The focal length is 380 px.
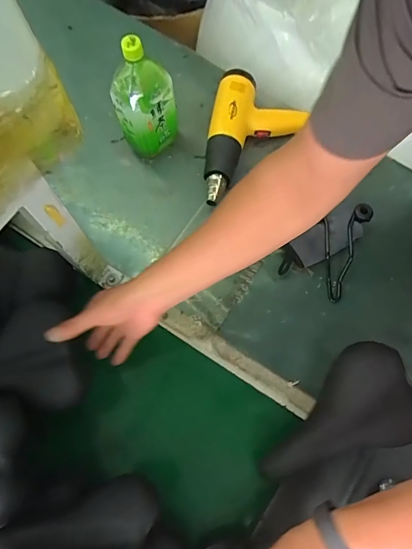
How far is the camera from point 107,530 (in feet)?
1.388

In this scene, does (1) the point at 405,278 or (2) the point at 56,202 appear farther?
(1) the point at 405,278

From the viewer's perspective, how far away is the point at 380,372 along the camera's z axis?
505 millimetres

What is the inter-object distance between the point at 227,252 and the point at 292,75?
1.867 feet

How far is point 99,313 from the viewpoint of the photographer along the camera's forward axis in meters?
0.510

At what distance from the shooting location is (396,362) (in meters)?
0.515

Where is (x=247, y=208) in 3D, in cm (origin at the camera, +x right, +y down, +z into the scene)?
(5.4, -7.6, 47.6)

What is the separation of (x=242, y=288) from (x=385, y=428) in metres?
0.326

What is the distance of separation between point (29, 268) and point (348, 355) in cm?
51.9

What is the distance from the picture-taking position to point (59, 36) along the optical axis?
96.4 cm

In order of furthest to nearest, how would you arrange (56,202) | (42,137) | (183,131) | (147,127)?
(183,131) > (147,127) > (56,202) > (42,137)

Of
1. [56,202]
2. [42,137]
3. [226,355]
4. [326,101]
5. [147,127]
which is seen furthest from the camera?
[147,127]

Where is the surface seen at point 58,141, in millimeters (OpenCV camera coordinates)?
(-164, -144, 459)

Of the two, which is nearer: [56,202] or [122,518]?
[122,518]

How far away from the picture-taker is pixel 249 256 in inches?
19.80

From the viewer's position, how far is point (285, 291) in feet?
2.250

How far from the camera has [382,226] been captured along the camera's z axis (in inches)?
28.91

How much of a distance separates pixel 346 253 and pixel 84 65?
78.3 cm

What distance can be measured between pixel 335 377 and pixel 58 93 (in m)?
0.474

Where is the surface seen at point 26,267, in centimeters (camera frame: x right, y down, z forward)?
(-28.8, -0.4, 63.5)

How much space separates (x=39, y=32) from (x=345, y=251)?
2.730 feet

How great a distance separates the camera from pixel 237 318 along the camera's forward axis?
668 millimetres

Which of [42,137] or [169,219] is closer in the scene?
[42,137]
